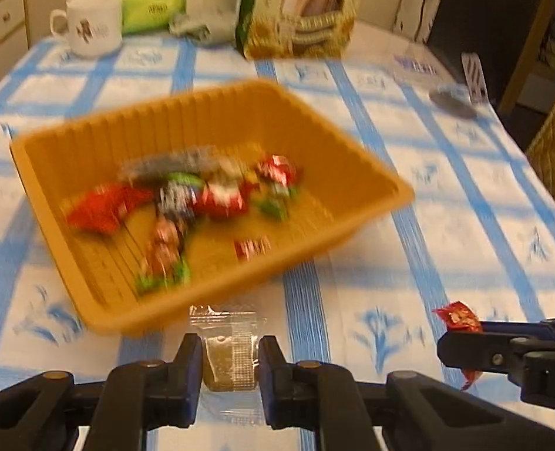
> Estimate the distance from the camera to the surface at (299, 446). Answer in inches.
9.8 inches
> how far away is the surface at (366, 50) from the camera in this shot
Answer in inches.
30.0 inches
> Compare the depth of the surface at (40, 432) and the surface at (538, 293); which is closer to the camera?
the surface at (40, 432)
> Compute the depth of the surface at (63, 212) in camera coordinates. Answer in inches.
13.6 inches
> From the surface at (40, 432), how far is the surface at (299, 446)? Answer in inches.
8.6 inches
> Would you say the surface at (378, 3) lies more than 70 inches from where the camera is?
no
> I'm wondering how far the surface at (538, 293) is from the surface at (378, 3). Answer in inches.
45.1 inches
